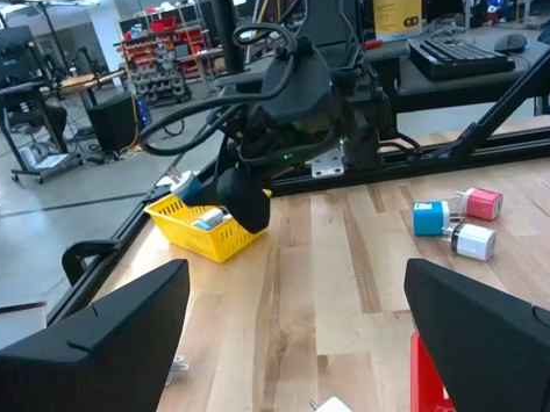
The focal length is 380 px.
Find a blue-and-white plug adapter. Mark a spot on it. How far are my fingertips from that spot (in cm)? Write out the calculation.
Where the fingertips would meet: at (300, 272), depth ≈ 11.0 cm
Blue-and-white plug adapter: at (433, 214), depth ≈ 41.3 cm
Ahead = object depth − fingertip depth = 41.3 − 11.0 = 30.3 cm
Right of the fingertips ≈ 17.5 cm
Down from the fingertips ≈ -1.0 cm
Straight-line distance = √(ahead² + right² + down²) = √(30.3² + 17.5² + (-1.0)²) = 35.0 cm
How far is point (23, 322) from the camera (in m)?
0.175
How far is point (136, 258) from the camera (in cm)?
51.9
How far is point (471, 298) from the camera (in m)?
0.078
